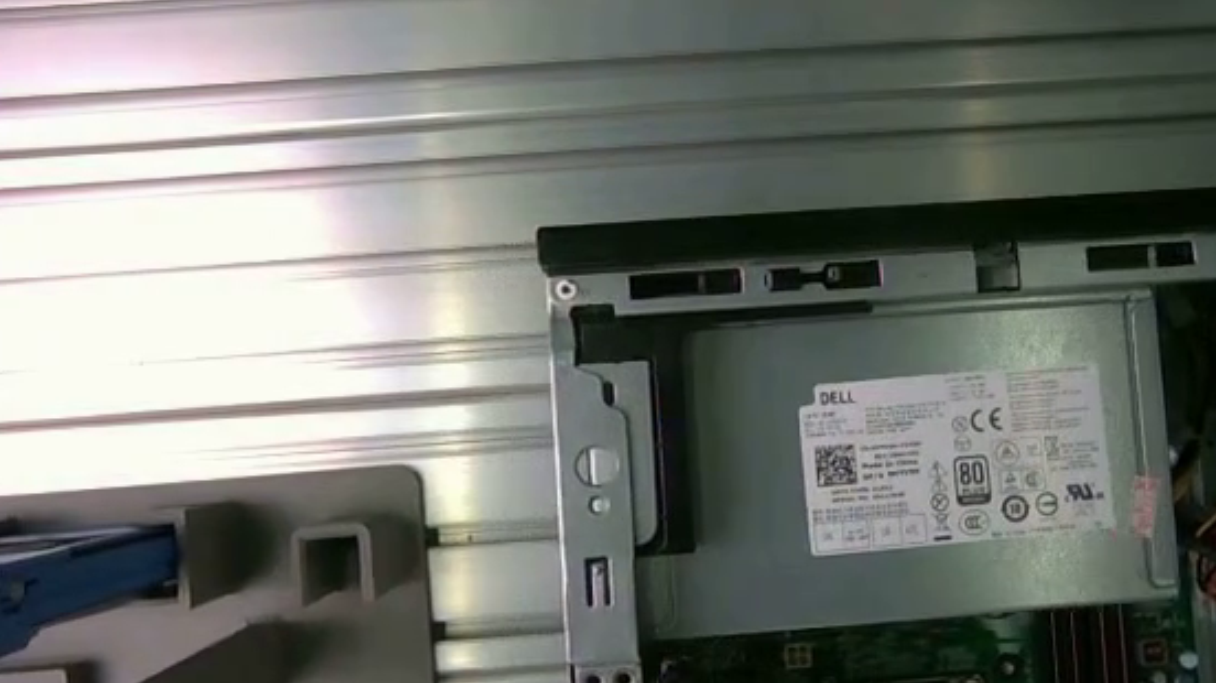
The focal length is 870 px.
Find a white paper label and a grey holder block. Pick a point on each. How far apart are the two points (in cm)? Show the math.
White paper label: at (941, 459), depth: about 21.7 cm
Grey holder block: at (353, 554), depth: about 35.1 cm
Difference across the image: about 20.0 cm
Depth difference = 35.1 - 21.7 = 13.4 cm
Straight-line distance = sqrt(difference across the image^2 + depth difference^2) = sqrt(20.0^2 + 13.4^2) = 24.1 cm
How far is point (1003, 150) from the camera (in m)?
0.381
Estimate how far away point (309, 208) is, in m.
0.376
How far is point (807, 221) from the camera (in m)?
0.208
